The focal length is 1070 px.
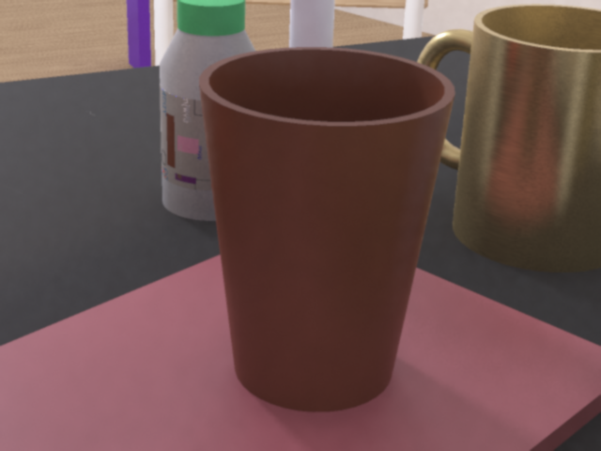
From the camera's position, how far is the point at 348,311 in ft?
1.057

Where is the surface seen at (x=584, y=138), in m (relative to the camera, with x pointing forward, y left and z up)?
(0.428, -0.114, 0.035)

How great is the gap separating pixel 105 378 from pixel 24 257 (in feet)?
0.373

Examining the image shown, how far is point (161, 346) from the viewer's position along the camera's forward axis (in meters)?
0.374

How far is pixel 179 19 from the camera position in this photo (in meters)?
0.465

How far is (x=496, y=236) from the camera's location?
0.457 m

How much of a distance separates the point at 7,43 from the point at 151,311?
3.297 m

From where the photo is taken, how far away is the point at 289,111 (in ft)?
1.180

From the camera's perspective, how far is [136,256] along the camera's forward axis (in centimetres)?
45.4

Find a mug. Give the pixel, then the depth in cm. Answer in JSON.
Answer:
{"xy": [529, 136], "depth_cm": 43.3}

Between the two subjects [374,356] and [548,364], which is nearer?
[374,356]

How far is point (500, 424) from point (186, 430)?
9.9cm

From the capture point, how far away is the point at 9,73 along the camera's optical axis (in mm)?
3214

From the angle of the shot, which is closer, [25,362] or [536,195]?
[25,362]

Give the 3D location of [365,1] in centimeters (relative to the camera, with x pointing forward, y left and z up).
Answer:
(161.6, -9.9, 33.9)

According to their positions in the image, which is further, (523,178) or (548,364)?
(523,178)

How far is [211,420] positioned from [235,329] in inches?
1.18

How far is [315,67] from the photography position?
0.357 m
